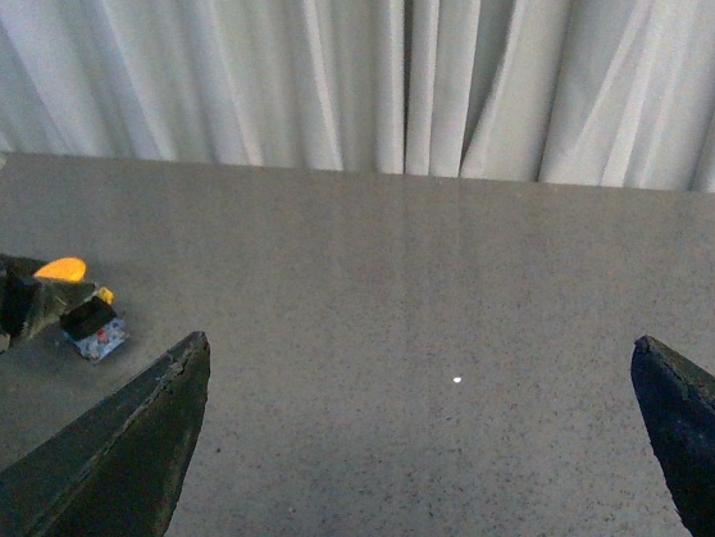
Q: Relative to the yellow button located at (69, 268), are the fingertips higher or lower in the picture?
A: lower
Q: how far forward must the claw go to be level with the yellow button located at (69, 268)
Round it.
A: approximately 24cm
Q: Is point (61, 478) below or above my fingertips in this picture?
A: below
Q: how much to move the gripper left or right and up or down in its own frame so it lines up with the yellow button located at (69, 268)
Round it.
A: left 24cm and down 14cm
